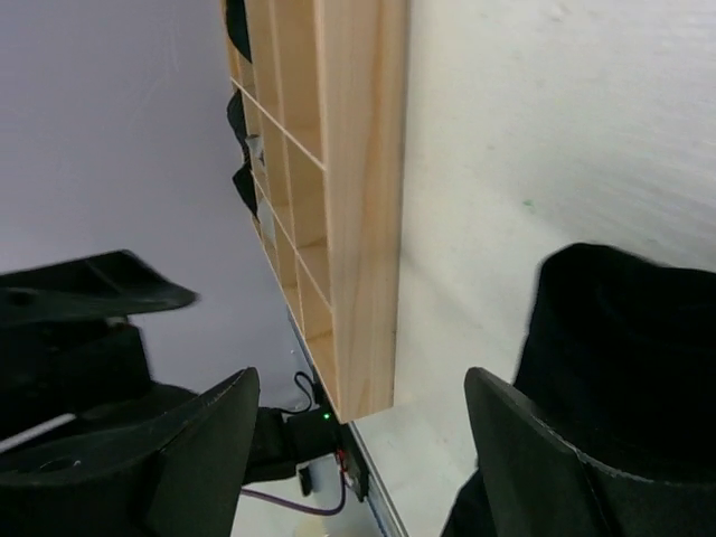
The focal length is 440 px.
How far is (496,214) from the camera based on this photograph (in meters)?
0.194

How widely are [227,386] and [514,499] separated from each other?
0.075 metres

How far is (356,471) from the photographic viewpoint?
567 mm

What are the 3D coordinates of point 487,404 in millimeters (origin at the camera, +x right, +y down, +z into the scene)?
(34, 36, 124)

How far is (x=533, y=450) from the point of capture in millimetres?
89

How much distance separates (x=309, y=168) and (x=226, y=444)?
29.2cm

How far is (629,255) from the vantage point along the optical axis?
5.20 inches

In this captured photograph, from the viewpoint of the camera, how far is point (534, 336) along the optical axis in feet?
0.553

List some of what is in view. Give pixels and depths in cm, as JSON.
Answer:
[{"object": "black cloth", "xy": [627, 358], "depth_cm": 13.2}]

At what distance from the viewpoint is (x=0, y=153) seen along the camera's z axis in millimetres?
556

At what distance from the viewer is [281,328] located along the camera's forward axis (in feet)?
2.936

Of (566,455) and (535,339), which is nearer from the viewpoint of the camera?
(566,455)

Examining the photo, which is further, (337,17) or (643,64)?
(337,17)

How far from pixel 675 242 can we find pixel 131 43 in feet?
2.105

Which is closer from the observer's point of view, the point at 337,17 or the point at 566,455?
the point at 566,455

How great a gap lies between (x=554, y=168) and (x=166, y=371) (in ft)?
2.762

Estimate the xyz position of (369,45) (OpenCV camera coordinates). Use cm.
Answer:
(0.1, -12.2, 23.1)

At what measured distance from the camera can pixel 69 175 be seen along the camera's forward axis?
60.1cm
